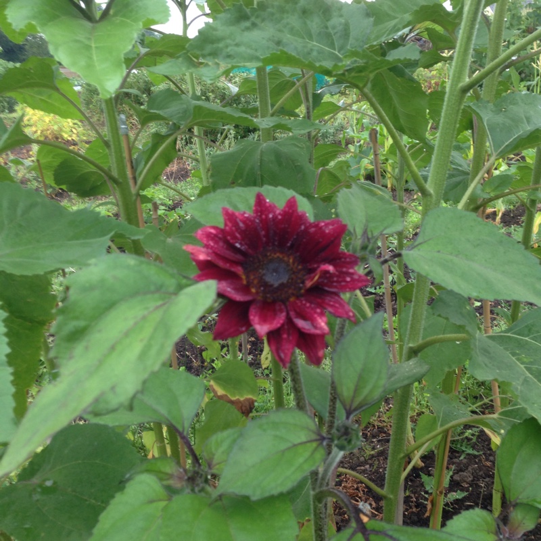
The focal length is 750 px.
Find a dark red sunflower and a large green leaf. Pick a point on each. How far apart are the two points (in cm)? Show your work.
Dark red sunflower: at (278, 275), depth: about 55.6 cm
Large green leaf: at (240, 202), depth: about 64.3 cm
Difference in the image plane: about 7.0 cm
Depth difference = 64.3 - 55.6 = 8.7 cm
Total distance = sqrt(difference in the image plane^2 + depth difference^2) = sqrt(7.0^2 + 8.7^2) = 11.2 cm
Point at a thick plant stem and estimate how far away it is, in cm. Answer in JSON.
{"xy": [121, 172], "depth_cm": 88.8}
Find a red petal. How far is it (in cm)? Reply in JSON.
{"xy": [212, 257], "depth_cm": 54.0}
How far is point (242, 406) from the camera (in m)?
1.003
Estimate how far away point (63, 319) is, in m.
0.482
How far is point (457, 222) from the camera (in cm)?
63.5
